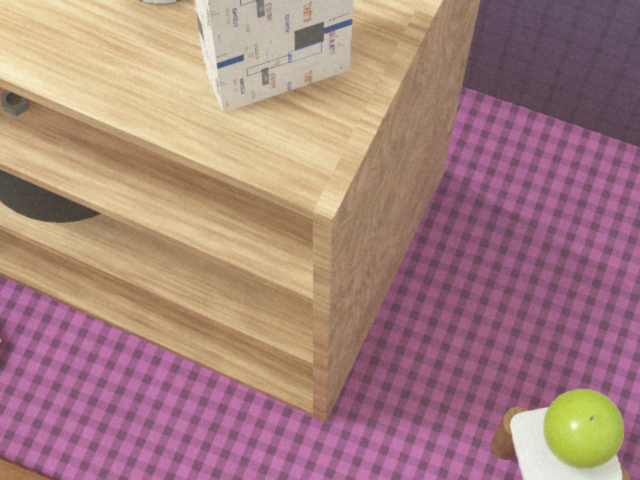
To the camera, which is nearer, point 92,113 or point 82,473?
point 92,113

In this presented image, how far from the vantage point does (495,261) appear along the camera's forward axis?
1.33 m

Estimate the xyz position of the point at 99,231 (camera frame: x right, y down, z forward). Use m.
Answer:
(-0.200, -0.008, 1.151)

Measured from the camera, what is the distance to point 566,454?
111.2cm

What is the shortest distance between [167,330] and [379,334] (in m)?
0.21

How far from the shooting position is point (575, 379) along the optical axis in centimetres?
128.0

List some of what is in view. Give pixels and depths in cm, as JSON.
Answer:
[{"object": "nut", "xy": [14, 108], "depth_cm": 100.6}]

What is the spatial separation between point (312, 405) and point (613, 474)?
0.30 metres

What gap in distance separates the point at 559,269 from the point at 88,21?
2.113 feet

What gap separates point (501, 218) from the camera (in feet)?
4.43

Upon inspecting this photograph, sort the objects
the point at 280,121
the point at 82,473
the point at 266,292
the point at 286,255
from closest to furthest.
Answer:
1. the point at 280,121
2. the point at 286,255
3. the point at 266,292
4. the point at 82,473

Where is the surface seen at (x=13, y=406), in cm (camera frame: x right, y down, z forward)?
(-30.6, 16.6, 126.7)

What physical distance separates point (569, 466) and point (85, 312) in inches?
19.97

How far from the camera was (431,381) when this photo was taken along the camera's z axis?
1279 millimetres

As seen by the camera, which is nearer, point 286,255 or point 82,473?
point 286,255

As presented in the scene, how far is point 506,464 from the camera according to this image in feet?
4.09

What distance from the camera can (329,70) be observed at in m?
0.84

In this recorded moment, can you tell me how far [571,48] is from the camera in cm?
168.4
